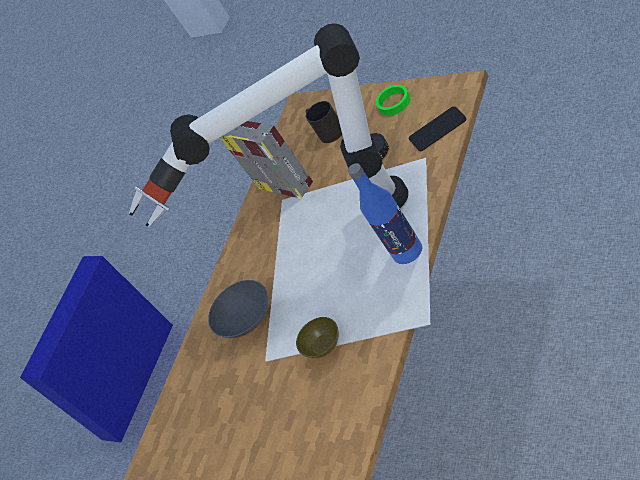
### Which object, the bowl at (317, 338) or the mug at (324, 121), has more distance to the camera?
The mug

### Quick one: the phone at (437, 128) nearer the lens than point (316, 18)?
Yes

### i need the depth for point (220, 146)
14.3 feet

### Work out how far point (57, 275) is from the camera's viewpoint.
14.2 feet

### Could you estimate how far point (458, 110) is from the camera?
8.1 feet

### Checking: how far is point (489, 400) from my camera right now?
9.6 feet

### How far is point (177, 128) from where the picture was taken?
7.2 feet

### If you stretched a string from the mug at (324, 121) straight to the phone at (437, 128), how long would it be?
1.0 feet

